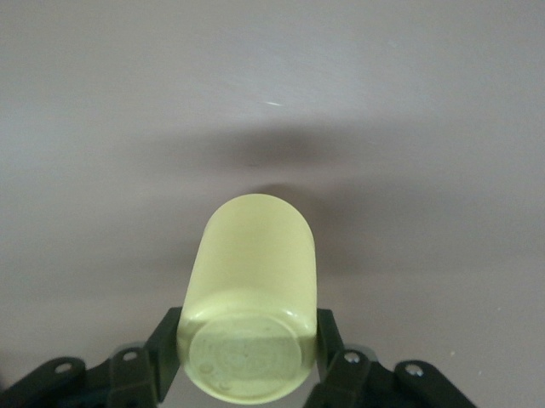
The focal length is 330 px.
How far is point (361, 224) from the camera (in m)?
0.267
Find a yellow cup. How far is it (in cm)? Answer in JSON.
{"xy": [247, 327], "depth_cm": 12.0}
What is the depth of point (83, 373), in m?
0.106
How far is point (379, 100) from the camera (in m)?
0.245
